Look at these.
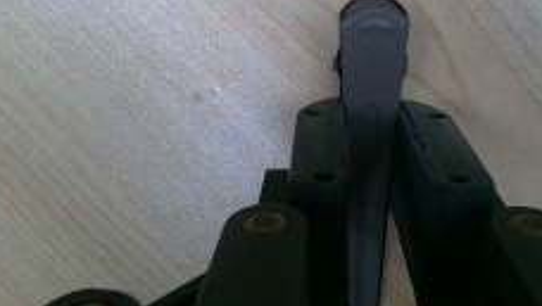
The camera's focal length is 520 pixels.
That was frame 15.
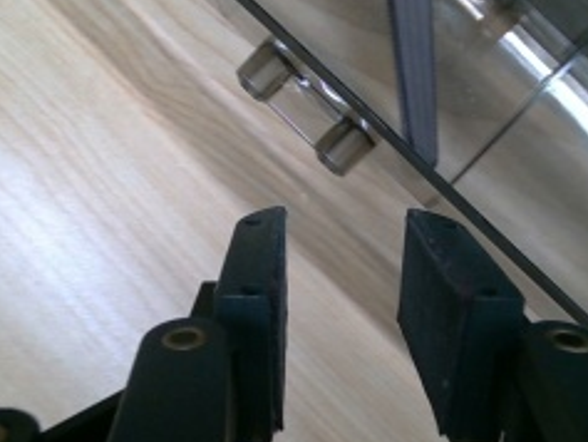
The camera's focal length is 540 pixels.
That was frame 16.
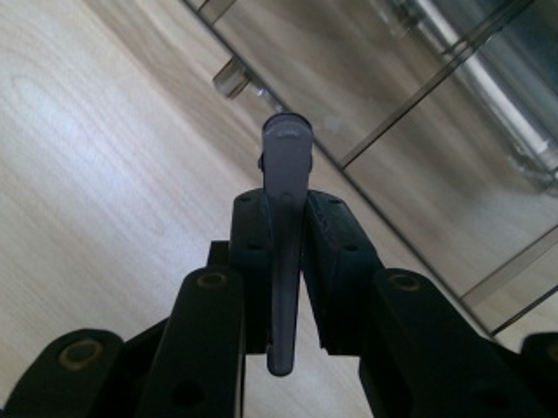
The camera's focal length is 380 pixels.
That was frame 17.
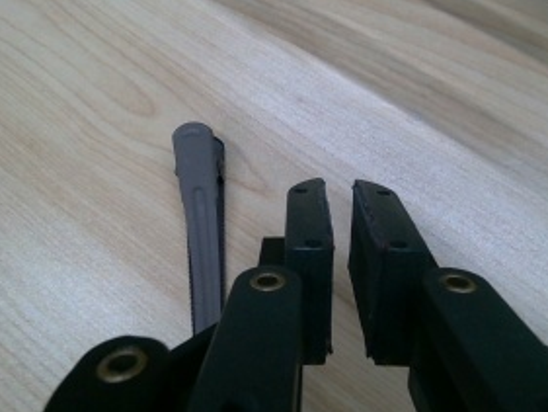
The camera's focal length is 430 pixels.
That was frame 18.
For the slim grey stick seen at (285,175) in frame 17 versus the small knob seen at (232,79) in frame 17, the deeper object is the small knob.
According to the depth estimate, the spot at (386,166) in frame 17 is 18.1 cm from the camera.
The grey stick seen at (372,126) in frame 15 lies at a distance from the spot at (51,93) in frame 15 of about 7.1 cm.
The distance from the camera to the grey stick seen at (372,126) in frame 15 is 8.8 cm.
